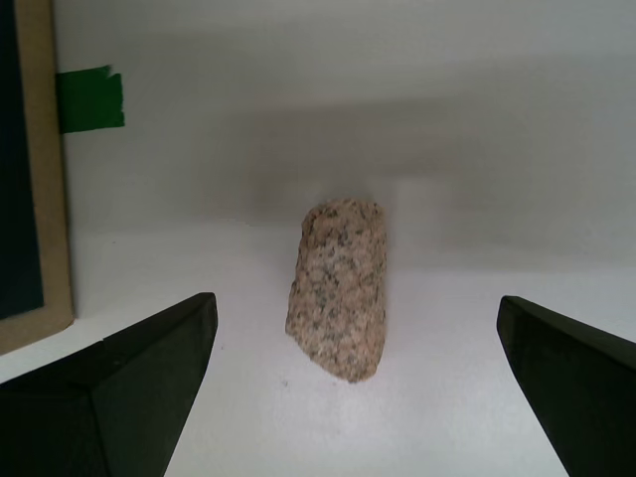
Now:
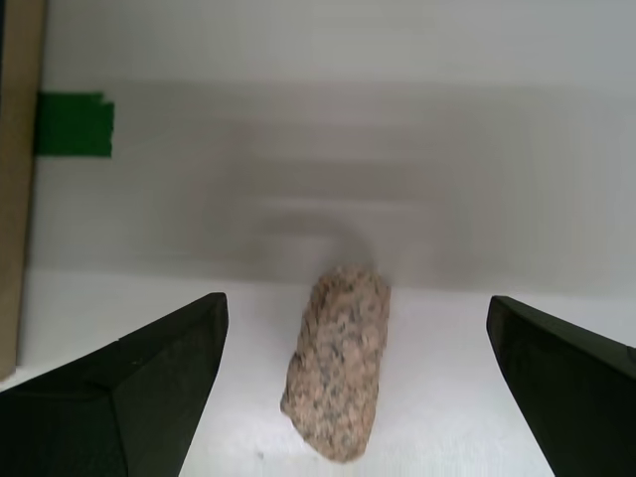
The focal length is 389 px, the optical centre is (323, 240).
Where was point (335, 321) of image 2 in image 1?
[323, 245]
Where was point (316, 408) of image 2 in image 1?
[316, 329]
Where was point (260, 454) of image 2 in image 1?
[285, 383]
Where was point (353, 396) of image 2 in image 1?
[352, 317]
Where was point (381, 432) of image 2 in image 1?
[394, 357]
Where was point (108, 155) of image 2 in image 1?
[122, 124]
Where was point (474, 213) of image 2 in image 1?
[469, 135]
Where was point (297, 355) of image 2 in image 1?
[294, 281]
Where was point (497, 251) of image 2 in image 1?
[496, 171]
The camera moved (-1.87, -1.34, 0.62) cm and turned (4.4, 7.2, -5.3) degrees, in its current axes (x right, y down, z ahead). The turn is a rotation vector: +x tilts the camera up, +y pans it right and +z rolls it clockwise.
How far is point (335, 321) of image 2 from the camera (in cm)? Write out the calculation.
Same point in image 1: (323, 245)
Lens distortion: small
Corrected for the turn = (323, 245) rotated by (-4.4, -7.2, 5.3) degrees = (272, 273)
Disparity in x = 272 − 335 = -63 px
Pixels from centre = 272 − 323 = -51 px
Depth = (focal length × move right − pixels from centre × move ahead) ÷ disparity = (389 × (-1.87) − (-51) × 0.62) ÷ (-63) = (-727.43 − (-31.62)) ÷ (-63) = -695.81 ÷ (-63) = 11.0 cm
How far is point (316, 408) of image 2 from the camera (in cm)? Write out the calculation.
Same point in image 1: (316, 329)
Lens distortion: small
Corrected for the turn = (316, 329) rotated by (-4.4, -7.2, 5.3) degrees = (256, 359)
Disparity in x = 256 − 316 = -60 px
Pixels from centre = 256 − 323 = -67 px
Depth = (focal length × move right − pixels from centre × move ahead) ÷ disparity = (389 × (-1.87) − (-67) × 0.62) ÷ (-60) = (-727.43 − (-41.54)) ÷ (-60) = -685.89 ÷ (-60) = 11.4 cm
